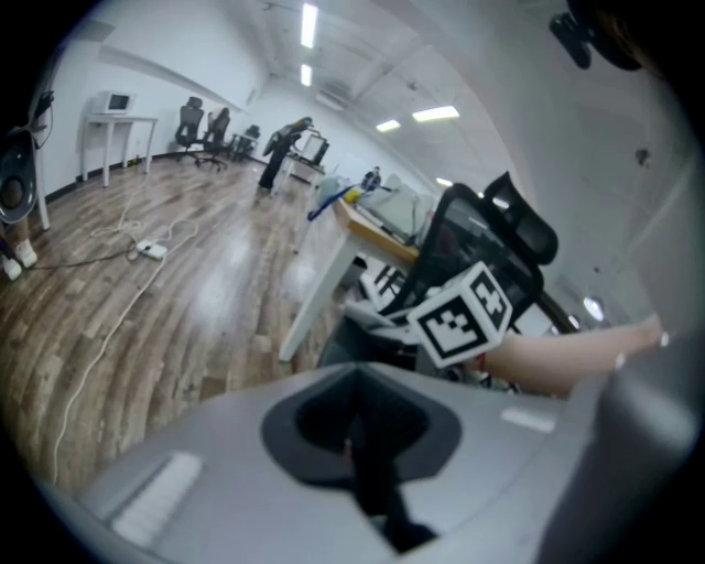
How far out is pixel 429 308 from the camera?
147 millimetres

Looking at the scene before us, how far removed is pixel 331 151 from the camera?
167.31 inches

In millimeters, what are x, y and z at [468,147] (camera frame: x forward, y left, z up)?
(2660, -2608, 3094)

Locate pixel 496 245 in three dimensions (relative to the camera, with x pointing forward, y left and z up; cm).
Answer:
(40.8, -43.6, 11.6)

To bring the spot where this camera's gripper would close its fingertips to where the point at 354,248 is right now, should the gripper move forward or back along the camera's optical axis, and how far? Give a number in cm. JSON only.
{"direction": "forward", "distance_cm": 31.2}

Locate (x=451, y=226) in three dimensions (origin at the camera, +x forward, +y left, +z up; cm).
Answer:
(41.0, -27.1, 15.8)

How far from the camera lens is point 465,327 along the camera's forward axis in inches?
4.99

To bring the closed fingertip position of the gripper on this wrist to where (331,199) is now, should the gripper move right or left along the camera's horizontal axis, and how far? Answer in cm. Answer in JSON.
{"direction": "left", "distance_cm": 8.6}

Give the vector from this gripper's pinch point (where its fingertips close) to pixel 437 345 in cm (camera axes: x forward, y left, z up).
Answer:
(3.4, -7.3, -0.7)

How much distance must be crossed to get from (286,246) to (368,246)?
4.469 ft

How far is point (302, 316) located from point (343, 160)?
215.73 inches

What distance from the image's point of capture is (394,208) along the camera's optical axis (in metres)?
0.588

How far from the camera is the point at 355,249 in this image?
0.424m

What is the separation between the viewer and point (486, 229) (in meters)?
0.402

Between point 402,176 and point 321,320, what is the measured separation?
5562 mm

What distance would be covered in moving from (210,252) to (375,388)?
4.557ft

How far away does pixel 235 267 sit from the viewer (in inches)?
39.65

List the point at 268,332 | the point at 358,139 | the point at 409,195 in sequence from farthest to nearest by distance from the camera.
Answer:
the point at 358,139
the point at 268,332
the point at 409,195

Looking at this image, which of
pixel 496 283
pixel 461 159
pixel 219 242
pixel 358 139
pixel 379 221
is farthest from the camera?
pixel 358 139

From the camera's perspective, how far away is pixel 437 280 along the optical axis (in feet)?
1.439

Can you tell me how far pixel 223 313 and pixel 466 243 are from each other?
3.612 feet

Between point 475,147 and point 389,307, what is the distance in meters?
4.513

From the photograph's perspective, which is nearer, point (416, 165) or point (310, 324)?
point (310, 324)

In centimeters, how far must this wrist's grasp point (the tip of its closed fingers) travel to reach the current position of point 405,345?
11.2

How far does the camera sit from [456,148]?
2.964m

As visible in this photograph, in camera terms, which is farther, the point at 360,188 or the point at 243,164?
the point at 243,164
